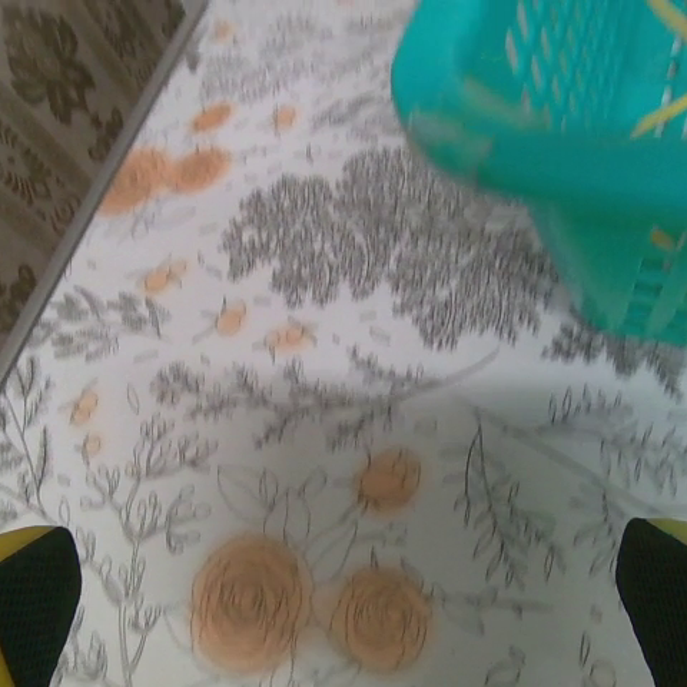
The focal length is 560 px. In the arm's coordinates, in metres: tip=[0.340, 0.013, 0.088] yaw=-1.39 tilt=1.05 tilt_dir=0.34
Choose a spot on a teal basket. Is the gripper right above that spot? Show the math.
Teal basket: pixel (524, 96)
Going straight down, the gripper lands at: (418, 607)
Error right in the picture ≈ 0.047 m
Error up in the picture ≈ 0.097 m
Picture right, in the arm's axes = (cos(yaw), sin(yaw)) = (cos(-1.39), sin(-1.39)) = (0.180, -0.984)
Picture up, in the arm's axes = (-sin(yaw), cos(yaw)) = (0.984, 0.180)
Move = error right · picture right + error up · picture up = 0.047 · (0.180, -0.984) + 0.097 · (0.984, 0.180) = (0.104, -0.029) m
Target = tip + move = (0.340, 0.013) + (0.104, -0.029) = (0.444, -0.016) m
Distance to move = √(0.104² + (-0.029)²) = 0.108 m
Lined up (within 0.02 m)? 0.108 ≥ 0.02, so no
